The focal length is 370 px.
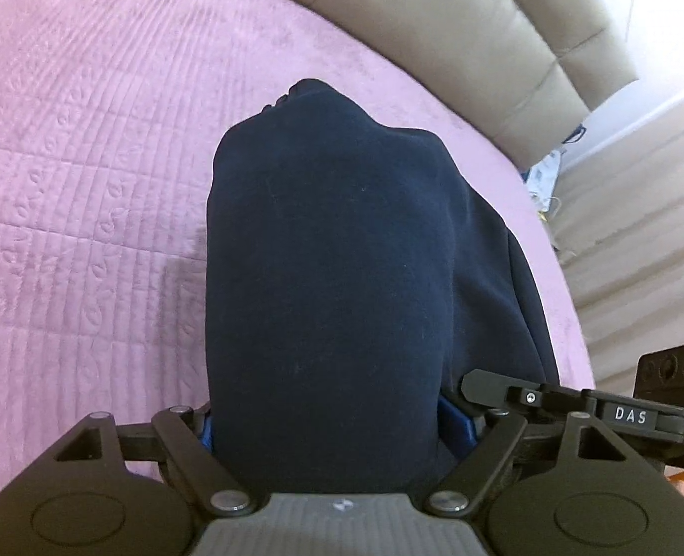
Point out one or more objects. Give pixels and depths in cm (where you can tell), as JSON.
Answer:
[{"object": "quilted pink bedspread", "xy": [68, 172], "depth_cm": 21.2}, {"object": "navy garment", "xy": [333, 272]}, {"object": "beige padded headboard", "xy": [468, 12], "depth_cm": 65.7}]

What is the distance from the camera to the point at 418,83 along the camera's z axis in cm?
81.6

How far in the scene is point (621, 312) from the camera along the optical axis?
1145 millimetres

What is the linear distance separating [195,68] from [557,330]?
78.2cm

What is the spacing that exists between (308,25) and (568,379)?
84.2 centimetres

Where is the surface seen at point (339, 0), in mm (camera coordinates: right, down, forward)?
(-5, -555, 602)

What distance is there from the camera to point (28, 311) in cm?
16.2

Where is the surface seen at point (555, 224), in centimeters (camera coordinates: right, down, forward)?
(94.2, -25.0, 147.3)

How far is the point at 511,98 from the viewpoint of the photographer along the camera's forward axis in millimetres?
882

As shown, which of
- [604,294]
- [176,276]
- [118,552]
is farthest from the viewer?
[604,294]

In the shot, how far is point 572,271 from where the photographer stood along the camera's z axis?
1.361 metres

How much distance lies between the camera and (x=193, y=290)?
0.798ft

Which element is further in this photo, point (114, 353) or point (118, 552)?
point (114, 353)

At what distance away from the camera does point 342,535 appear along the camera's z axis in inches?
1.95

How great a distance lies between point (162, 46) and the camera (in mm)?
331

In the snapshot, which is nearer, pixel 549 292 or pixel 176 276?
pixel 176 276

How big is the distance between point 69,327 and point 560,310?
2.933 feet

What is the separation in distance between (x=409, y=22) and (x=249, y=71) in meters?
0.464
